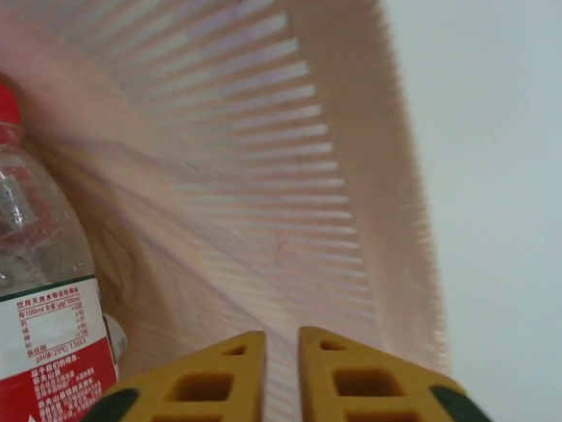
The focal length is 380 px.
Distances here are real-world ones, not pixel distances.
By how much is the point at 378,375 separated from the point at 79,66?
0.440ft

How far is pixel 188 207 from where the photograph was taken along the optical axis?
0.518ft

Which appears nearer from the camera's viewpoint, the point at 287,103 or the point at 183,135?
the point at 287,103

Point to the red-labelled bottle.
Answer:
(30, 293)

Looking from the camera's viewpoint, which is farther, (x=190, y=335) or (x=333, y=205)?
(x=190, y=335)

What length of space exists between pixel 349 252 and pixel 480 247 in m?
0.123

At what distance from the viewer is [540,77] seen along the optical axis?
0.169 m

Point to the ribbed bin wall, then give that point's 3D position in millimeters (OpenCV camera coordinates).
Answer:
[261, 167], at (-6, -14, 126)

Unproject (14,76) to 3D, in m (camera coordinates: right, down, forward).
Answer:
(-0.108, -0.055, 0.150)

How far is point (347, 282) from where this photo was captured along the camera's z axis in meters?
0.131

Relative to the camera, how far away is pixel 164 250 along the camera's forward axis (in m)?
0.189

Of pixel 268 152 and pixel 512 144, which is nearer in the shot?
pixel 268 152

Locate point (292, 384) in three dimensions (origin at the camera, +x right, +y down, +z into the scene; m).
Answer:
(0.005, 0.077, 0.169)

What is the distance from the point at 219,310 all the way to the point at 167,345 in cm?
6.4

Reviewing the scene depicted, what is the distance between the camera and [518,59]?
16.7 cm

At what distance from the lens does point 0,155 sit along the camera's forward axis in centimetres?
15.2

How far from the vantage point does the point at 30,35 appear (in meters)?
0.120

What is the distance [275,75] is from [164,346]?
185 millimetres

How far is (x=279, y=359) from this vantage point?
168 millimetres
